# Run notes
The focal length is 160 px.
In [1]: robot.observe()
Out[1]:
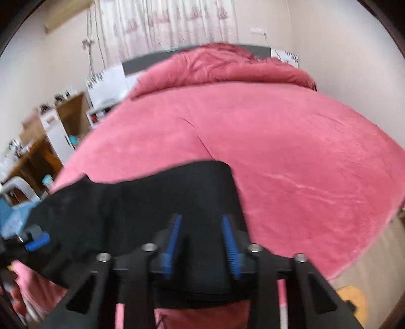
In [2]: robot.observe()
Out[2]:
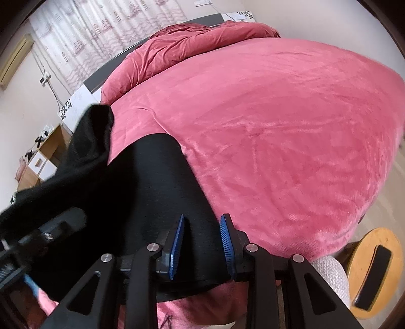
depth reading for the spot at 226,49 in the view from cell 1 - 1.33 metres.
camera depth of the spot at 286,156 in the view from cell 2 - 0.17 metres.
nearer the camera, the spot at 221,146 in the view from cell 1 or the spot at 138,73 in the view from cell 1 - The spot at 221,146 in the view from cell 1.
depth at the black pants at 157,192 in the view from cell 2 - 0.15 metres.
